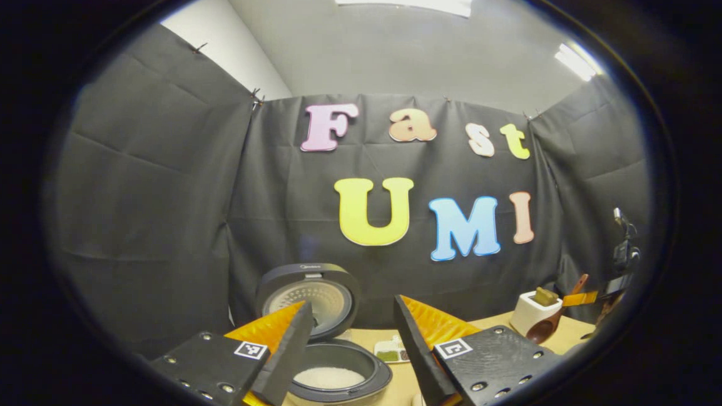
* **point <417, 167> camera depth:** 0.972m
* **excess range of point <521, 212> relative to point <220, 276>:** 0.139m
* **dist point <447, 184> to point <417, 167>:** 0.177m
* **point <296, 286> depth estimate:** 0.409m
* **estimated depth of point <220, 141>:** 0.849m
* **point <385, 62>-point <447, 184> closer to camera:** point <447, 184>
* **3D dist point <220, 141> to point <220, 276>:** 0.815m
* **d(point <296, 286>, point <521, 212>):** 1.190m
